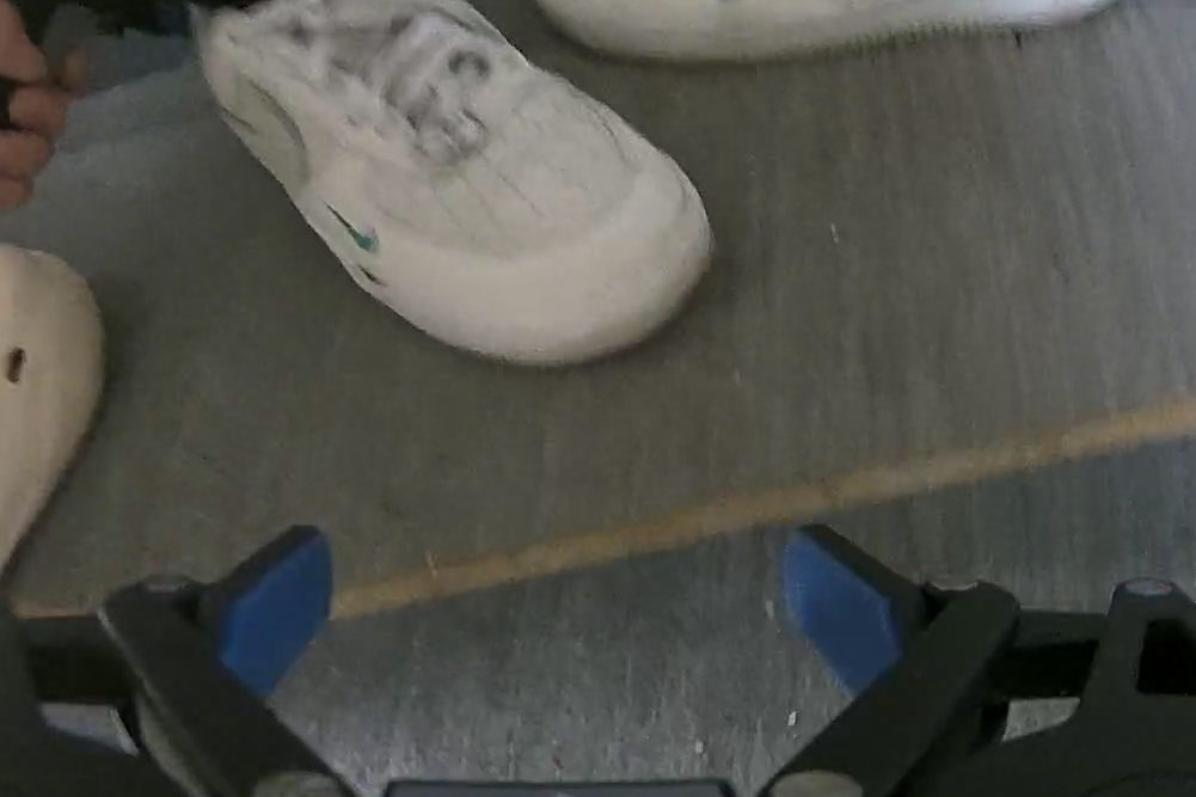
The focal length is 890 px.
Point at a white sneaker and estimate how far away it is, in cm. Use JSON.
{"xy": [474, 194], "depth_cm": 29.6}
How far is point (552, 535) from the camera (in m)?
0.28
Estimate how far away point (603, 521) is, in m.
0.28
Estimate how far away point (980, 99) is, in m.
0.32
